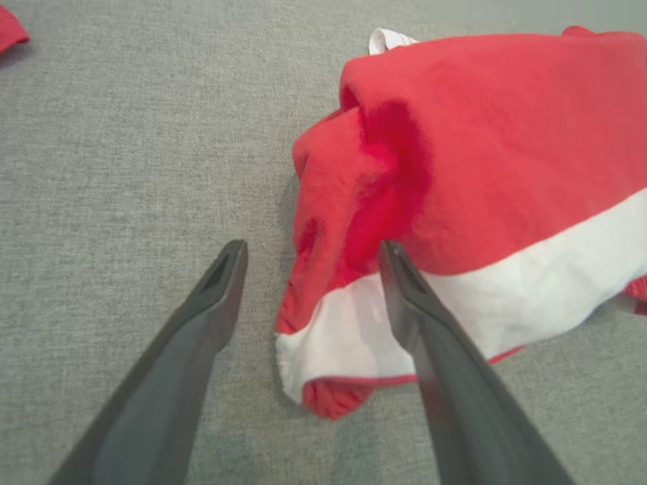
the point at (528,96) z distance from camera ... 121 millimeters
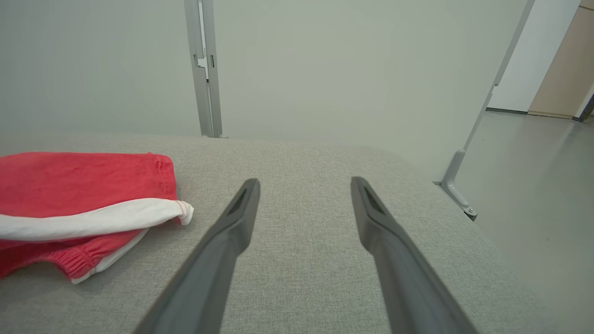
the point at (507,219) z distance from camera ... 1466 millimeters
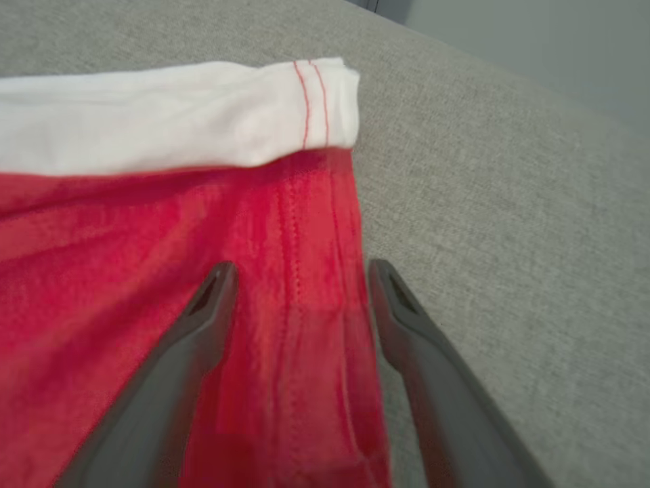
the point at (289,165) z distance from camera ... 126 millimeters
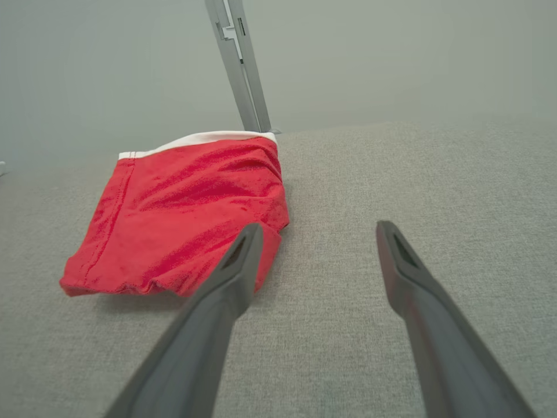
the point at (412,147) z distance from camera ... 337 millimeters
